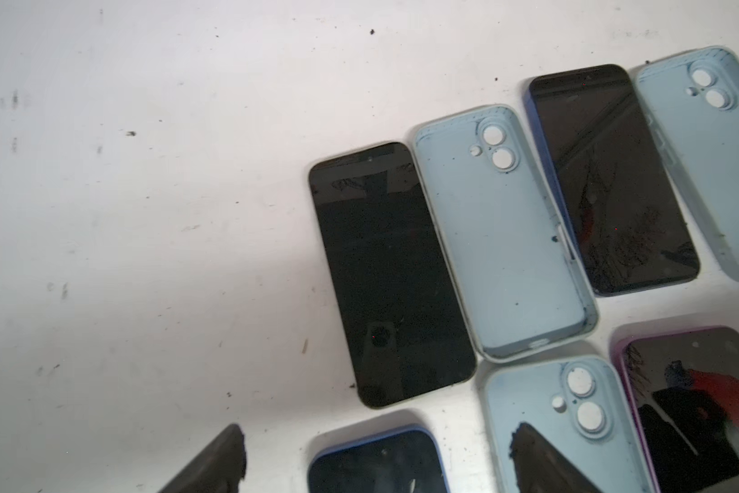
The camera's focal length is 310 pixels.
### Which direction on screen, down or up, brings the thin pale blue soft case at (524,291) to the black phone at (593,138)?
up

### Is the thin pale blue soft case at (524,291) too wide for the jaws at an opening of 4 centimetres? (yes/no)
yes

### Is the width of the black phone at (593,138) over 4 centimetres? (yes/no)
yes

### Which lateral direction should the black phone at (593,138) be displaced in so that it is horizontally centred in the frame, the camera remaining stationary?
left

